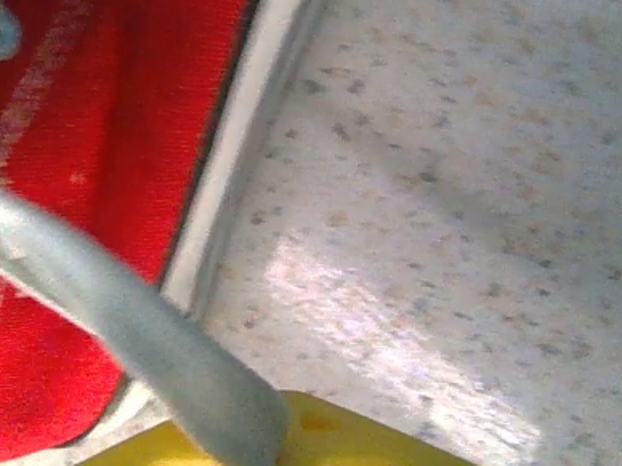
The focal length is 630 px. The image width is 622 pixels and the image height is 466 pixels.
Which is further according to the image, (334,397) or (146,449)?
(334,397)

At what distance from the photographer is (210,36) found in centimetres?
11.0

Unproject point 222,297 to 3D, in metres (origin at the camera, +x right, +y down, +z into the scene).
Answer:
(-0.023, 0.016, 0.161)

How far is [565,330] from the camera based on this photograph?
12.7 cm

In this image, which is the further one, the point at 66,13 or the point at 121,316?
the point at 66,13

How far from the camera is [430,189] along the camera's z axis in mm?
131

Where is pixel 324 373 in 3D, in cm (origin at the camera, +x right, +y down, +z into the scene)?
(0.3, 3.3, 15.3)

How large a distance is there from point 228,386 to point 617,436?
0.288ft

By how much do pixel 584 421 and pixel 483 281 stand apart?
0.03 metres

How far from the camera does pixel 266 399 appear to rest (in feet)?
0.26

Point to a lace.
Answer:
[69,279]

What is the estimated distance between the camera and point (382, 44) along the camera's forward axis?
12.8cm

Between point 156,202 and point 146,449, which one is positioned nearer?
point 146,449

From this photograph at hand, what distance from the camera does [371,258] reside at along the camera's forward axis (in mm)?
141

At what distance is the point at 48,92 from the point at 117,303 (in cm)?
4.8

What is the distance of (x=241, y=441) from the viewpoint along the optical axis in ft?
0.24

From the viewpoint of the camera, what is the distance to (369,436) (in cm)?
7.7
